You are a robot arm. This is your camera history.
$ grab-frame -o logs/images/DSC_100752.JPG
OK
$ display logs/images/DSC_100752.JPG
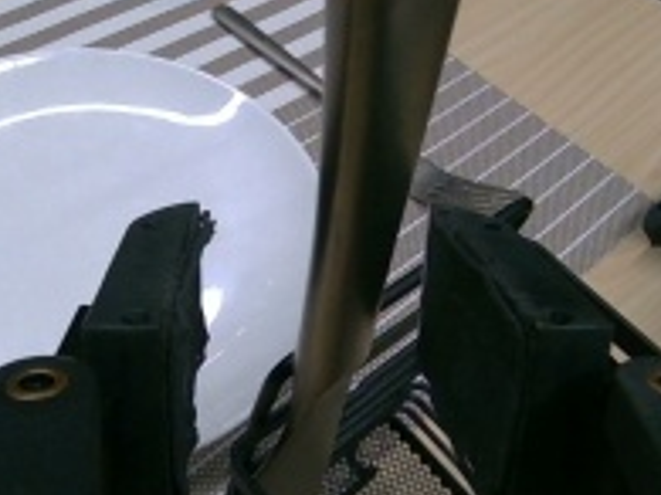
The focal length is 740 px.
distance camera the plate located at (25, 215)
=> about 28.6 centimetres
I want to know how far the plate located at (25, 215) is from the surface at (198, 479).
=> about 12.7 centimetres
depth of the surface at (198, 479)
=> about 24.5 centimetres
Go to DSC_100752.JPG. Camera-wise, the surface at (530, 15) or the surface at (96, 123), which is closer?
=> the surface at (96, 123)
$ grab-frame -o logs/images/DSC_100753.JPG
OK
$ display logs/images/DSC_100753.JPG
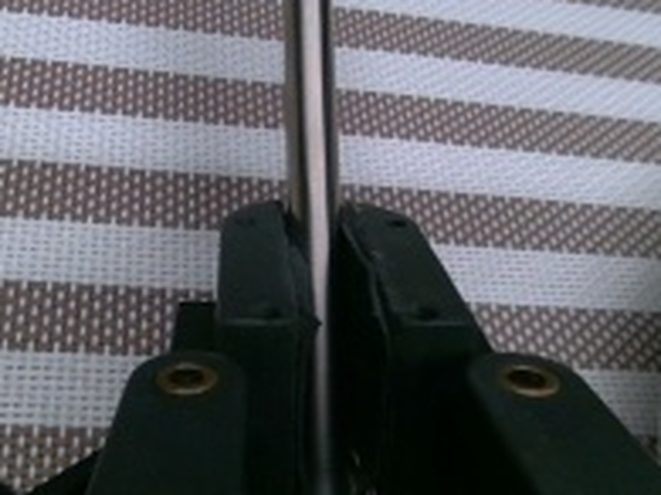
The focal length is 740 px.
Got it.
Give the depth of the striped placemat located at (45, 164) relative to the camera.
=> about 12.2 centimetres
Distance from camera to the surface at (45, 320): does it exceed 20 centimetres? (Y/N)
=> N
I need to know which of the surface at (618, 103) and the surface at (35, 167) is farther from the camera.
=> the surface at (618, 103)
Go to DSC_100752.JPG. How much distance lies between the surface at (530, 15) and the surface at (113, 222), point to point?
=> about 27.6 centimetres
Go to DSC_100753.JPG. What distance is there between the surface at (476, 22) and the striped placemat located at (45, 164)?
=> about 9.9 centimetres
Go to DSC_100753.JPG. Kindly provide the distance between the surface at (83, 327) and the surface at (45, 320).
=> about 0.6 centimetres
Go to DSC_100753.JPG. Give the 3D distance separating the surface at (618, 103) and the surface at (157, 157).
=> about 10.1 centimetres
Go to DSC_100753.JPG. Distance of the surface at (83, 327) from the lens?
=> about 11.0 centimetres
